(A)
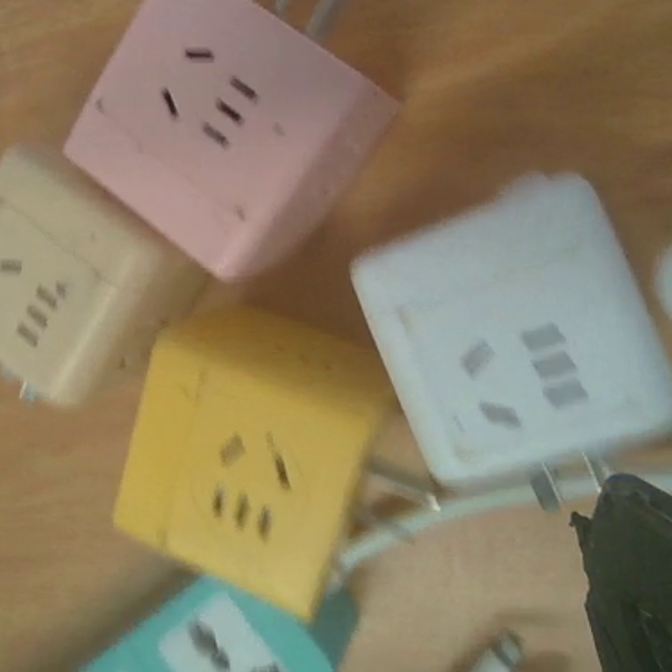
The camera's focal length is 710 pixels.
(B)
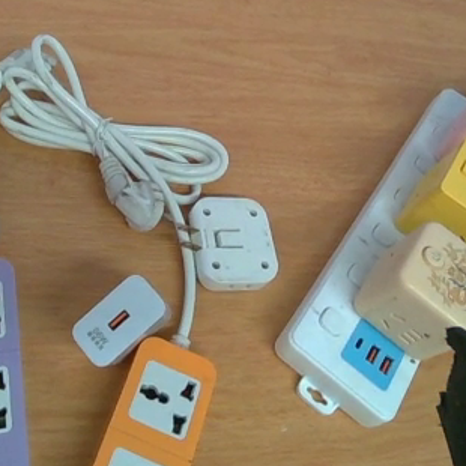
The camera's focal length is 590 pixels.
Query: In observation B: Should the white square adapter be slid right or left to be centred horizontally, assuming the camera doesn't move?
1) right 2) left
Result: 1
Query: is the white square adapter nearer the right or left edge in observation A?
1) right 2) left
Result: 1
